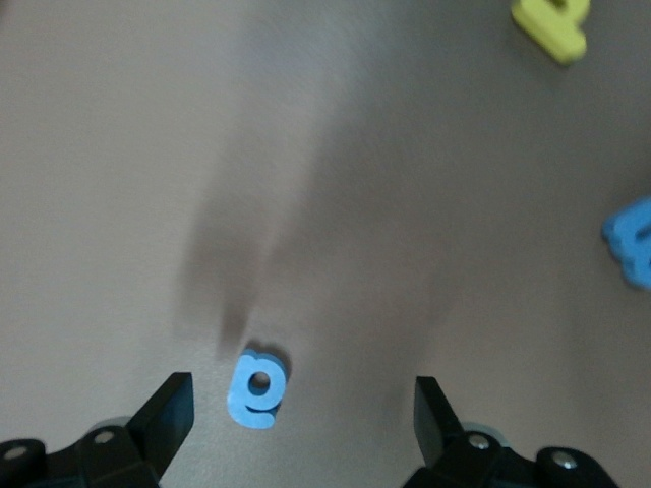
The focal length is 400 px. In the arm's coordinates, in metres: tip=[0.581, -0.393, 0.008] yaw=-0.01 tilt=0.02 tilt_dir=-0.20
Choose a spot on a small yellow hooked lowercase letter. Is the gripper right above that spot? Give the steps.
Small yellow hooked lowercase letter: pixel (552, 20)
Where the gripper would land: (305, 380)
Offset right in the picture ≈ 0.104 m
Offset up in the picture ≈ 0.153 m
Picture right, in the arm's axes = (cos(yaw), sin(yaw)) = (cos(-0.01), sin(-0.01)) = (1.000, -0.010)
Picture up, in the arm's axes = (-sin(yaw), cos(yaw)) = (0.010, 1.000)
Move = offset right · picture right + offset up · picture up = 0.104 · (1.000, -0.010) + 0.153 · (0.010, 1.000) = (0.106, 0.152) m
New position = tip + move = (0.581, -0.393) + (0.106, 0.152) = (0.687, -0.241) m
Distance to move = √(0.106² + 0.152²) = 0.185 m
Lined up (within 0.02 m)? 0.185 ≥ 0.02, so no
